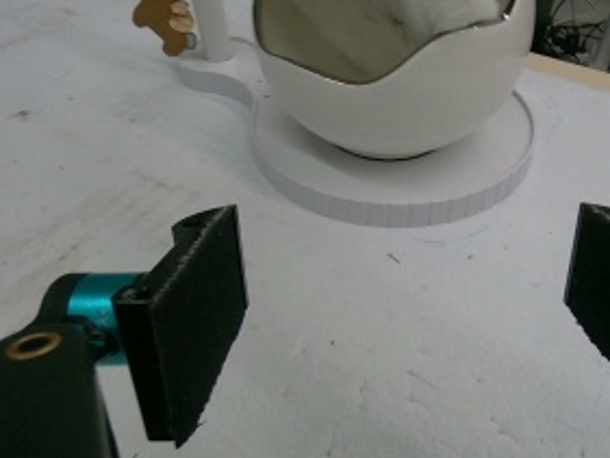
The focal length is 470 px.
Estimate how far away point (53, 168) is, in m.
0.265
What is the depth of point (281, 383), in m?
0.178
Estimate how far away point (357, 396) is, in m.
0.174
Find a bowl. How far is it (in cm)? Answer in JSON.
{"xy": [394, 92], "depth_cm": 19.2}
